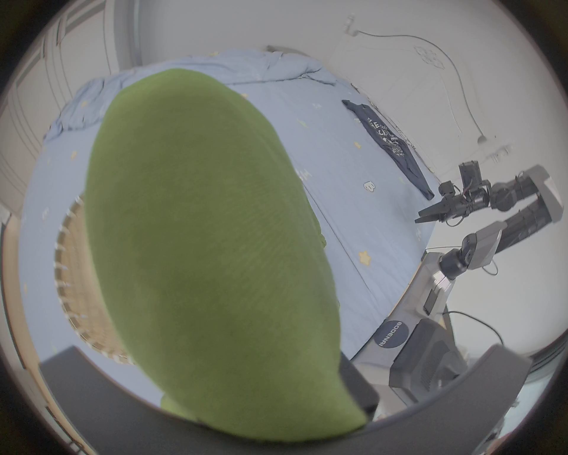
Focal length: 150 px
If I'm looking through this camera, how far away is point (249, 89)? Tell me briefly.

Measured from the camera, point (249, 89) is 18.1 in away.

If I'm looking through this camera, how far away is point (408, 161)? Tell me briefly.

Measured from the camera, point (408, 161) is 23.9 in away.

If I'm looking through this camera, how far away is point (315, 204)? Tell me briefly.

Measured from the camera, point (315, 204) is 13.4 in away.

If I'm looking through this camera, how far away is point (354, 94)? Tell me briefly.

Measured from the camera, point (354, 94) is 31.2 in away.

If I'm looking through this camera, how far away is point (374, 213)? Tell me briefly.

Measured from the camera, point (374, 213) is 15.5 in away.

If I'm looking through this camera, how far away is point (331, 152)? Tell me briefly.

Measured from the camera, point (331, 152) is 17.1 in away.

